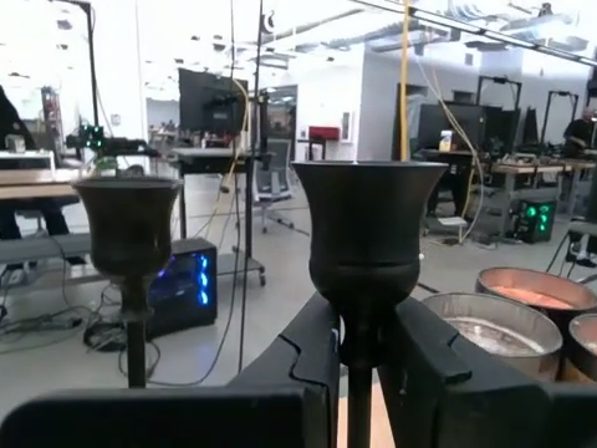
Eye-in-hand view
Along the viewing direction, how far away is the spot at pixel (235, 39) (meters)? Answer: 5.155 meters.
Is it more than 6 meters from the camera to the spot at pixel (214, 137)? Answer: Nope.
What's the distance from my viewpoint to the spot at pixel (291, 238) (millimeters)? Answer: 4364 millimeters.
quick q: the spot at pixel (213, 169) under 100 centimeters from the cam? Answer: Nope.
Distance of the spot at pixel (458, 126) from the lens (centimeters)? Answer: 438.9 centimeters.
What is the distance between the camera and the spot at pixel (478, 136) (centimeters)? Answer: 443.0 centimeters.
